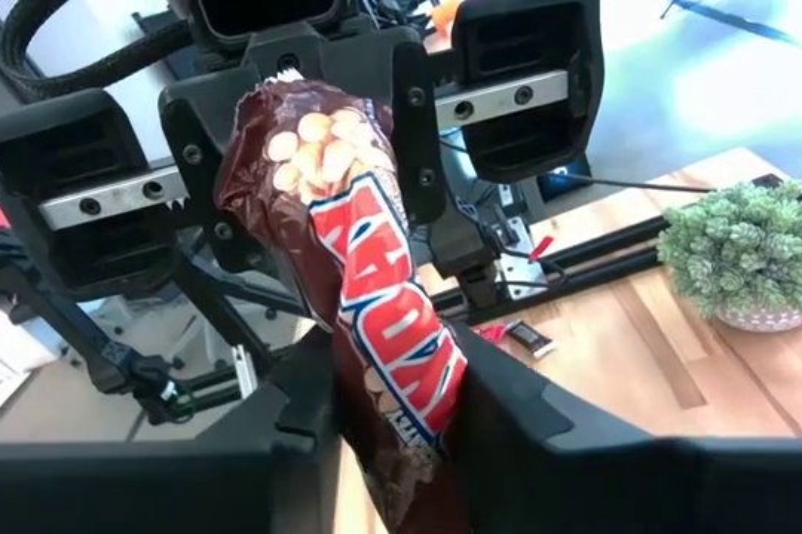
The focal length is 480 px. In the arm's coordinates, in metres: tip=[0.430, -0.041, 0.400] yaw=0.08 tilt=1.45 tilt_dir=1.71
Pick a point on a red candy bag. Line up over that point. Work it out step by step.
Red candy bag: at (309, 190)
Going straight down, the gripper lands at: (404, 345)
Gap right in the image: about 0.000 m
Gap up in the image: about -0.004 m
Image right, in the arm's axes = (cos(yaw), sin(yaw)) = (cos(0.08), sin(0.08)) = (0.997, 0.080)
Image up, in the arm's axes = (-sin(yaw), cos(yaw)) = (-0.080, 0.997)
Move = gap right * image right + gap up * image up = 0.000 * (0.997, 0.080) + (-0.004) * (-0.080, 0.997) = (0.000, -0.004) m
Target = tip + move = (0.430, -0.041) + (0.000, -0.004) = (0.430, -0.045) m
Distance to move = sqrt(0.000^2 + (-0.004)^2) = 0.004 m
Already lined up (within 0.02 m)? 0.004 < 0.02, so yes
